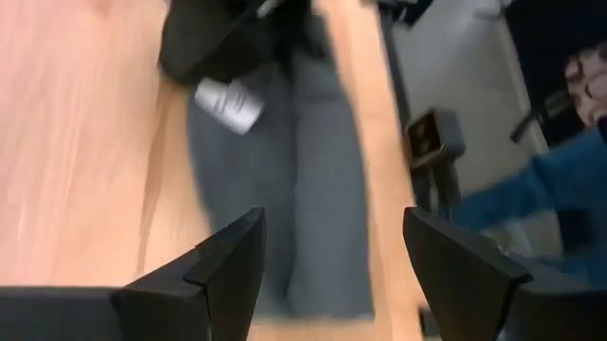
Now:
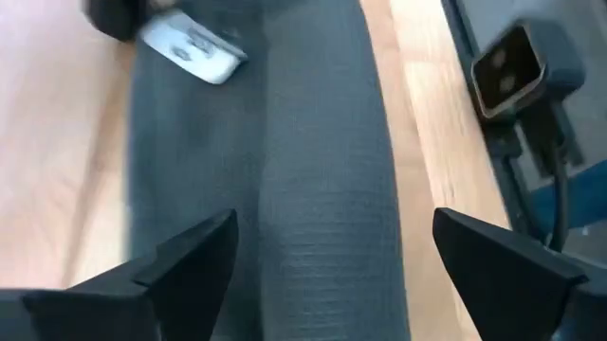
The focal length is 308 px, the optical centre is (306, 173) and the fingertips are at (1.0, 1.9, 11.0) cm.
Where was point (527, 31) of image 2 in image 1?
[435, 118]
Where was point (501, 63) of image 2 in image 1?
[421, 133]
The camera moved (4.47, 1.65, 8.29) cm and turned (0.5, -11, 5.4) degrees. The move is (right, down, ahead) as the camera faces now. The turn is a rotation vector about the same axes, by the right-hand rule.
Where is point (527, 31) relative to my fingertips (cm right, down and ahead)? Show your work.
Match in image 1: (435, 118)
Lens distortion: small
With the camera's turn undone = (435, 118) rotated by (-0.5, 11, -5.4) degrees = (505, 99)
Parallax in y = 99 - 31 = 68 px
Pixels from centre = 99 - 173 = -74 px
Depth = (focal length * move down - pixels from centre * move ahead) / parallax = (308 * 1.65 - (-74) * 8.29) / 68 = (508.2 - (-613.46)) / 68 = 1121.66 / 68 = 16.5 cm
Right of the camera ~ 12.1 cm
Down from the camera ~ -7.7 cm
Offset = (right, down, depth) - fingertips = (12.1, -7.7, 16.5) - (1.0, 1.9, 11.0) = (11.1, -9.6, 5.5) cm
Between the fingers? no
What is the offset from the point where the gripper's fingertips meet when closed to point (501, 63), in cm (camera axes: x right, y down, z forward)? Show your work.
Match in image 1: (421, 133)
Lens distortion: small
With the camera's turn undone = (421, 133) rotated by (-0.5, 11, -5.4) degrees = (489, 117)
Parallax in y = 117 - 63 = 54 px
Pixels from centre = 117 - 173 = -56 px
Depth = (focal length * move down - pixels from centre * move ahead) / parallax = (308 * 1.65 - (-56) * 8.29) / 54 = (508.2 - (-464.24)) / 54 = 972.44 / 54 = 18.0 cm
Right of the camera ~ 11.6 cm
Down from the camera ~ -6.5 cm
Offset = (right, down, depth) - fingertips = (11.6, -6.5, 18.0) - (1.0, 1.9, 11.0) = (10.6, -8.4, 7.0) cm
Between the fingers? no
